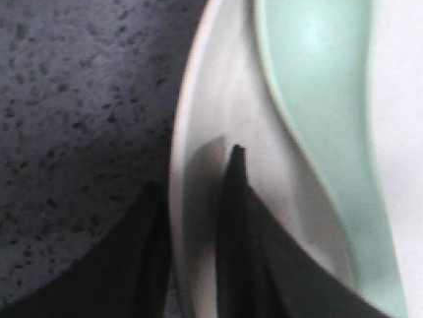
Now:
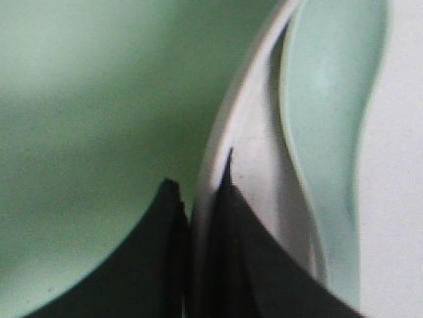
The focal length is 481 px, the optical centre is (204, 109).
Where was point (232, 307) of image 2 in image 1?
on the gripper
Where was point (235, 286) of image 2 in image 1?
on the gripper
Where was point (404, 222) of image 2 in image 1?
out of view
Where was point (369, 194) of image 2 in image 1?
out of view
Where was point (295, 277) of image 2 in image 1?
on the gripper
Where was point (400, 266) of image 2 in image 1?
out of view
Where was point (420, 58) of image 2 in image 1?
out of view
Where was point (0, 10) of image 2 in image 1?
out of view
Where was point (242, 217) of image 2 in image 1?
on the gripper
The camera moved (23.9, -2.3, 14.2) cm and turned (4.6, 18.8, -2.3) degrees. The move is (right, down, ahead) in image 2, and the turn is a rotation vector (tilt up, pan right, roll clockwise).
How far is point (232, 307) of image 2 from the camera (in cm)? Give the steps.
Match in image 1: it moves with the camera, so can't triangulate
Depth by eye ≈ 7.7 cm
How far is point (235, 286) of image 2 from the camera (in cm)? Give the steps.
Match in image 1: it moves with the camera, so can't triangulate
Depth by eye ≈ 8.1 cm
